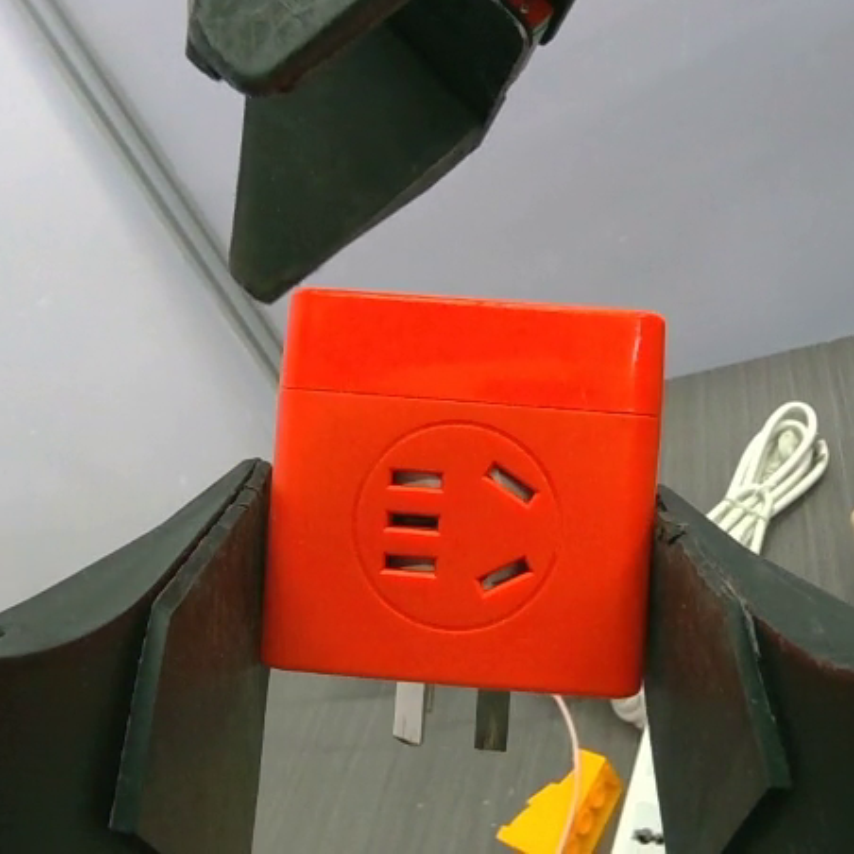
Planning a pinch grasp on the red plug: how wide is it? About 2.2 inches, judging by the image.
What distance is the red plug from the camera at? The depth is 4.8 inches.
